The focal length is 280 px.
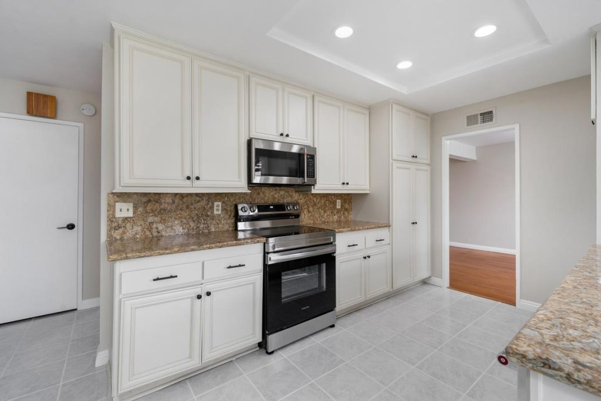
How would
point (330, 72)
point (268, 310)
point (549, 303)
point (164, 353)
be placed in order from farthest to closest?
point (330, 72) > point (268, 310) > point (164, 353) > point (549, 303)

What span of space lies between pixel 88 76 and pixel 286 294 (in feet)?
9.09

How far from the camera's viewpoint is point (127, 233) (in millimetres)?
2240

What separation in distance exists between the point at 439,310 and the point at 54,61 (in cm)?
441

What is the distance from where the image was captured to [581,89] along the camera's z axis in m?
2.71

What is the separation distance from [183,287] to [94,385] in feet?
2.97

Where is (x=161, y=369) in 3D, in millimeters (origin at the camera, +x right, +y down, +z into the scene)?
(-894, 1084, 1788)

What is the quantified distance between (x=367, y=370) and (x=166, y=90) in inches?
101

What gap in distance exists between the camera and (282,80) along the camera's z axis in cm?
274

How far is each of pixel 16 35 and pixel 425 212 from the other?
4.40 m

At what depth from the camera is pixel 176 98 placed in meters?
2.15

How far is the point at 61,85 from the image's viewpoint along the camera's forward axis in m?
2.91

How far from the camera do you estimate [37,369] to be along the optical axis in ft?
6.74

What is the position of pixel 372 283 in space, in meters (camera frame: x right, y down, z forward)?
(0.82, 0.94, 3.15)

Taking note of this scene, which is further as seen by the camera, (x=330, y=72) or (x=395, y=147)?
(x=395, y=147)

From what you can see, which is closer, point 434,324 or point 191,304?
point 191,304

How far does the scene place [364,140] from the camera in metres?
3.56

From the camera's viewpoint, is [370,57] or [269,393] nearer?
[269,393]

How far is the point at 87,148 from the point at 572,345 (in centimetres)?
403

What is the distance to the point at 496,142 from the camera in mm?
6129

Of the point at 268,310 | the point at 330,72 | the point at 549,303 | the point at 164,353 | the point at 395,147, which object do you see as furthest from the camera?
the point at 395,147

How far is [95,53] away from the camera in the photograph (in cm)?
227

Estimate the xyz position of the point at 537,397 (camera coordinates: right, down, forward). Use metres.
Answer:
(0.54, 0.45, 0.64)
